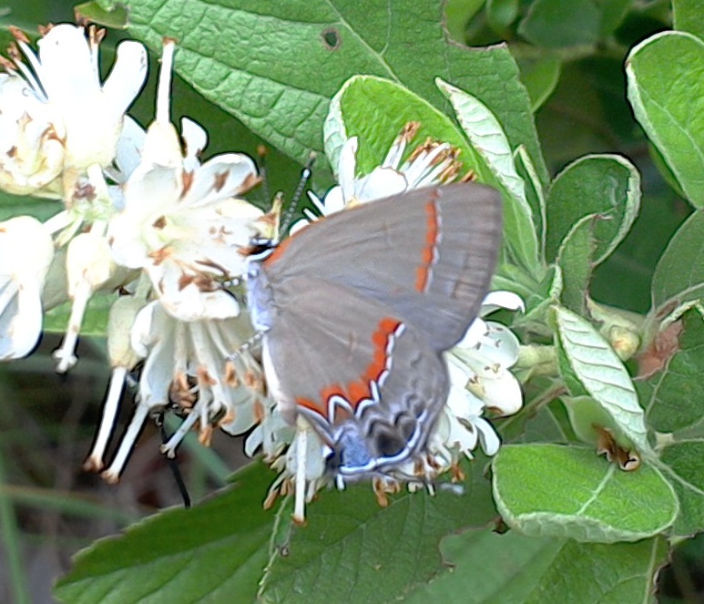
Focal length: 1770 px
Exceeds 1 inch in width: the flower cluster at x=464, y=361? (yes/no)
No.
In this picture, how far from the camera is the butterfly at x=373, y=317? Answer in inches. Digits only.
4
